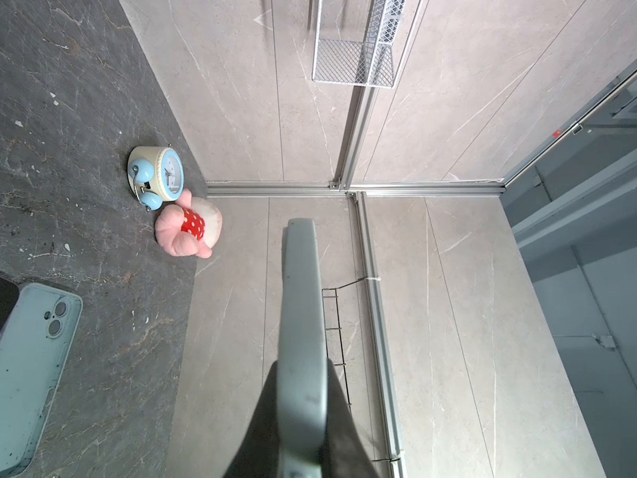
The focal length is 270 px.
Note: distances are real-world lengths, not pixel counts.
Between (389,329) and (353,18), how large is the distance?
0.643 meters

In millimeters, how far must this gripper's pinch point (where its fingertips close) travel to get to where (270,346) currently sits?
631

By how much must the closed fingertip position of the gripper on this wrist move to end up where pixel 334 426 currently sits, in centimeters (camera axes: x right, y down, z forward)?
(1.0, -0.5, -3.0)

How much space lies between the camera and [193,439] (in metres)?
0.592

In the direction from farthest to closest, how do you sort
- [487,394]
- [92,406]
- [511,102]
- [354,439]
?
[487,394], [511,102], [92,406], [354,439]

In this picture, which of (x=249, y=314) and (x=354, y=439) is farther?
(x=249, y=314)

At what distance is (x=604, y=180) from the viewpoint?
79.65 inches

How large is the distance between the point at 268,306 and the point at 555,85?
803 mm

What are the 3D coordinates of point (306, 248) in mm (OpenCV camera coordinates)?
(-4, 3, 89)

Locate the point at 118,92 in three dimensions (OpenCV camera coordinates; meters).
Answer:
(-0.293, -0.200, 0.366)

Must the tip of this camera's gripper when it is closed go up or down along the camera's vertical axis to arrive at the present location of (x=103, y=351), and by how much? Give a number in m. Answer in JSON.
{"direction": "down", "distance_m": 0.092}

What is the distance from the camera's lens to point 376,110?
0.609 m

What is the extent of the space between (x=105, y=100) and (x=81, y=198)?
0.136 m

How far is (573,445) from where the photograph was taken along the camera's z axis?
659 mm

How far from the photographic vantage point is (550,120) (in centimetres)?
67.5

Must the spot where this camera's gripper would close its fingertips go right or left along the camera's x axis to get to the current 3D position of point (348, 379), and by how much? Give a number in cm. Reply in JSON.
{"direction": "right", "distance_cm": 7.6}

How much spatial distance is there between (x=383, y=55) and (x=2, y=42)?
464 mm

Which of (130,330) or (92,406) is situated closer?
(92,406)

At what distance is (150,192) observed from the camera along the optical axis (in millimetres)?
393

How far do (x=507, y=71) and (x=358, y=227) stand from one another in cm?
46.9

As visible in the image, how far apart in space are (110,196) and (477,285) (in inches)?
34.38

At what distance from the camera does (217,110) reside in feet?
1.892

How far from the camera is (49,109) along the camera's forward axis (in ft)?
0.843

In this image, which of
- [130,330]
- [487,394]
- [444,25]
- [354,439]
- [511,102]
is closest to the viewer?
[354,439]

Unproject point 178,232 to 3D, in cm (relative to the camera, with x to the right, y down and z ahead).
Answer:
(-25.2, -1.3, 46.6)

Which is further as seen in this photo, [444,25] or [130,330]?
[444,25]

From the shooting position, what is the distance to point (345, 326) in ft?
2.335
